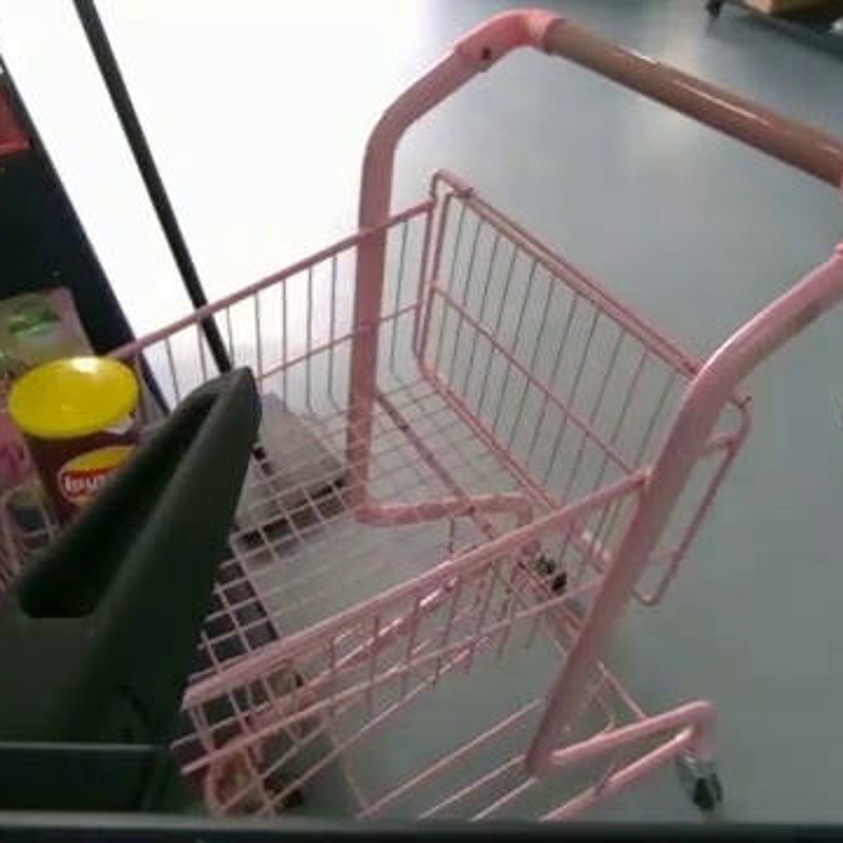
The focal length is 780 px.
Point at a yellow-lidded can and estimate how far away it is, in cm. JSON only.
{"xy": [73, 399], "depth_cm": 44.9}
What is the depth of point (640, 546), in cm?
50.5
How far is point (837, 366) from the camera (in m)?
1.656
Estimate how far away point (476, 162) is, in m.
2.222
